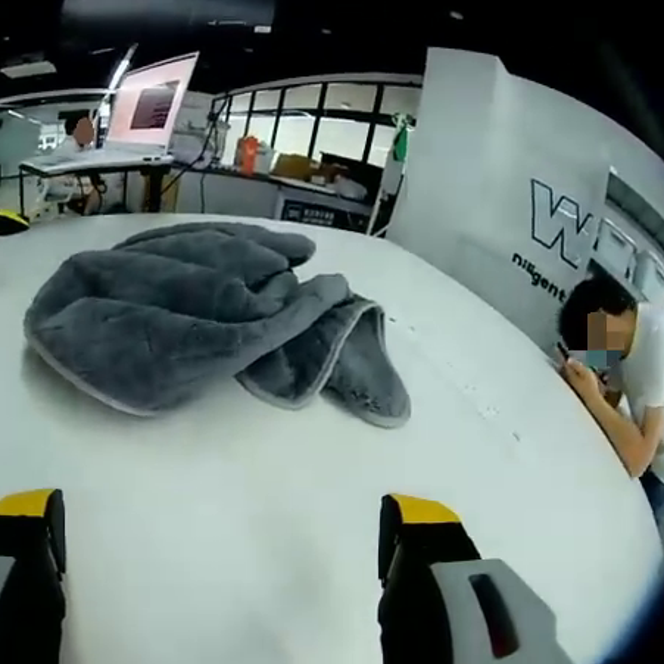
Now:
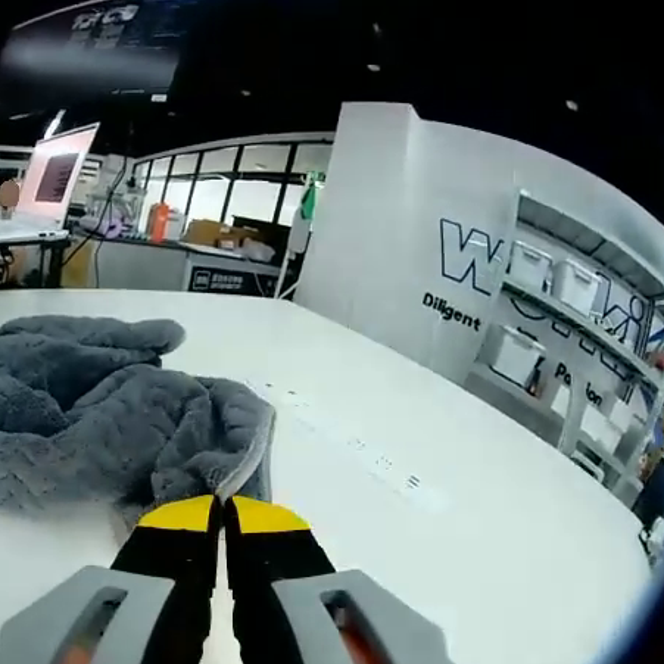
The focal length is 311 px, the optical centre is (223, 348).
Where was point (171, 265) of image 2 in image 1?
[264, 197]
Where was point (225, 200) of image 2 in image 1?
[312, 138]
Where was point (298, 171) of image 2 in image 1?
[386, 112]
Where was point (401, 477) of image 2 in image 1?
[506, 428]
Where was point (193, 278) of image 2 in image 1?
[285, 212]
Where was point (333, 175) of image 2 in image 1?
[423, 121]
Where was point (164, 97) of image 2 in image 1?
[268, 29]
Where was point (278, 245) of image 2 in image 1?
[371, 184]
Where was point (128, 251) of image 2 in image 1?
[220, 181]
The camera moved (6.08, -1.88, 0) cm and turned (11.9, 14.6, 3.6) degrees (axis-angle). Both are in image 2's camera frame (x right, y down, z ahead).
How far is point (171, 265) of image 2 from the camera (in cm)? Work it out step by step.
Match in image 1: (264, 197)
Lens distortion: too large to triangulate
Estimated depth ≈ 209.9 cm
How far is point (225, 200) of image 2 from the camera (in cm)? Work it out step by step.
Match in image 1: (312, 138)
Lens distortion: too large to triangulate
Estimated depth ≈ 431.7 cm
